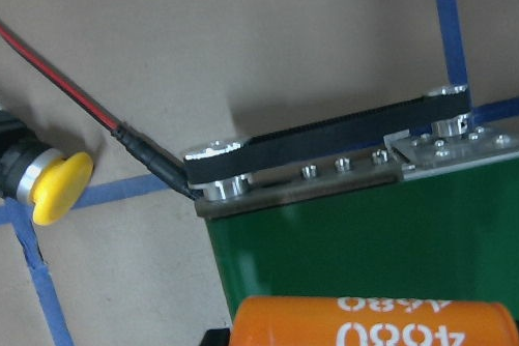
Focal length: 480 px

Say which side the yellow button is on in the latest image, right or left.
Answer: left
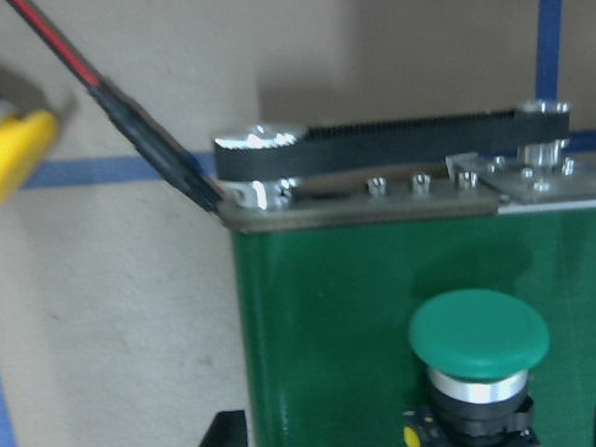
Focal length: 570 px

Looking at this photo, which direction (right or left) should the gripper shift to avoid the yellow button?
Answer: right
